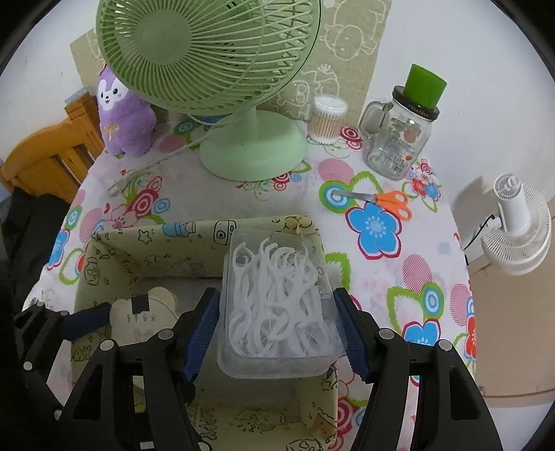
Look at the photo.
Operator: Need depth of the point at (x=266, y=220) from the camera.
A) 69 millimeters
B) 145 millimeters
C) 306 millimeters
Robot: B
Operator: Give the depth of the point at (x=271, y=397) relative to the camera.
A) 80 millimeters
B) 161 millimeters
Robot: B
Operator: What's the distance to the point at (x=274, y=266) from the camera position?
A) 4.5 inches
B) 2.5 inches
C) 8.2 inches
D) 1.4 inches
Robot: A
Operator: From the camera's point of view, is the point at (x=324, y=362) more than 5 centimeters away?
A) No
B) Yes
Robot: B
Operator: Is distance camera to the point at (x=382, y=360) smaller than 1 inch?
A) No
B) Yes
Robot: A
